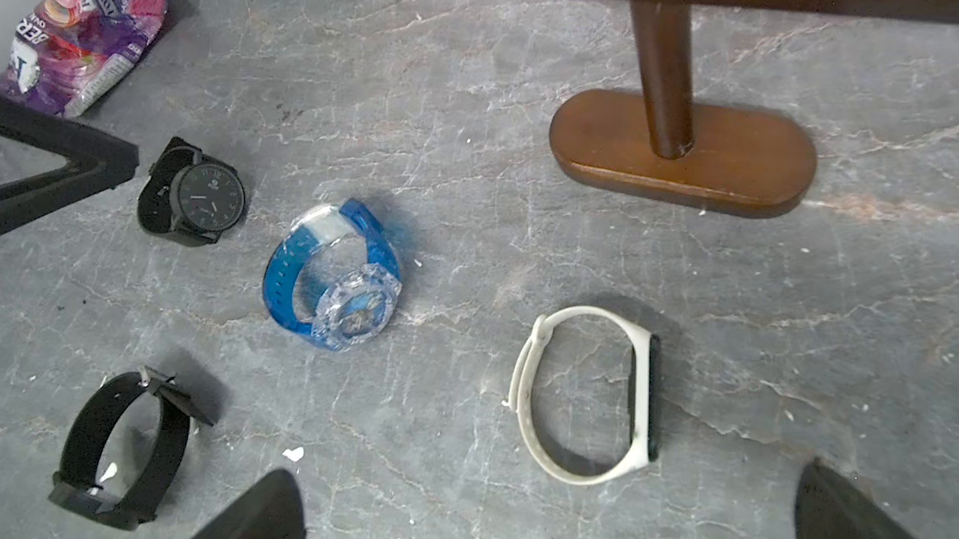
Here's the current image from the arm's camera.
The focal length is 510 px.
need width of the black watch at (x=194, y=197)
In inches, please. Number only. 2.4
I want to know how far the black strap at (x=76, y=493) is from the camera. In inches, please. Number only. 9.3
